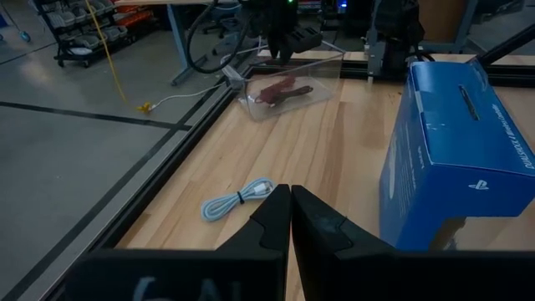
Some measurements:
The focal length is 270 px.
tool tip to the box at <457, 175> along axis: 2.6 inches
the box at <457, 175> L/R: Right
